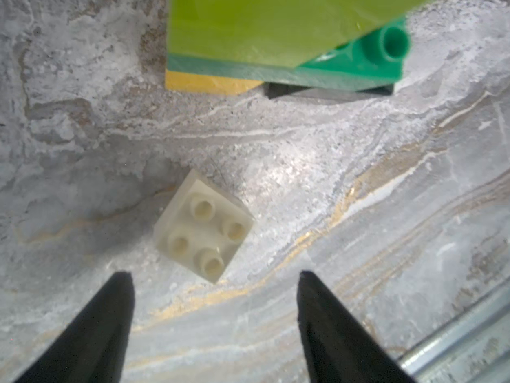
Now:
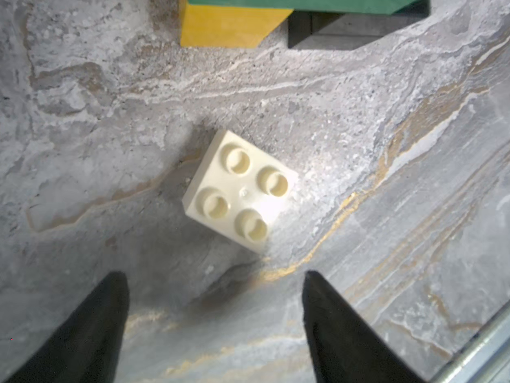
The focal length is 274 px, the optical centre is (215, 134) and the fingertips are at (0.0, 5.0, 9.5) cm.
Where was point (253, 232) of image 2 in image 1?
[209, 267]
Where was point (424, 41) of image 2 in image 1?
[393, 102]
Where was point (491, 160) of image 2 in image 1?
[438, 213]
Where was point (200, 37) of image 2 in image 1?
[183, 84]
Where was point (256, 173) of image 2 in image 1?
[217, 219]
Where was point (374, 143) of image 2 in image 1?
[334, 190]
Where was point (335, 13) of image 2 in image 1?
[303, 86]
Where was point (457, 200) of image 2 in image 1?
[401, 245]
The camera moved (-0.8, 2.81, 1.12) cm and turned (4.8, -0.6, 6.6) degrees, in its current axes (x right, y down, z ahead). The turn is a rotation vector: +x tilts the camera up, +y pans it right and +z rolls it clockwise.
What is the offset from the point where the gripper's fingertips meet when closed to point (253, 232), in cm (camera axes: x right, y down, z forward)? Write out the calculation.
Same point in image 1: (209, 267)
Lens distortion: small
With the camera's turn undone = (209, 267) rotated by (-4.8, 0.6, -6.6) degrees = (229, 296)
Shift in y = 296 − 232 = 64 px
Pixels from centre = 296 − 134 = 162 px
Depth = (focal length × move down − pixels from centre × move ahead) ÷ shift = (274 × 2.81 − 162 × 1.12) ÷ 64 = (769.94 − 181.44) ÷ 64 = 588.5 ÷ 64 = 9.2 cm
Right of the camera ≈ 1.3 cm
Down from the camera ≈ 3.1 cm
From the fingertips = (right, down, depth) − fingertips = (1.3, 3.1, 9.2) − (0.0, 5.0, 9.5) = (1.3, -1.9, -0.3) cm
Would the fingertips close on that exact spot? no
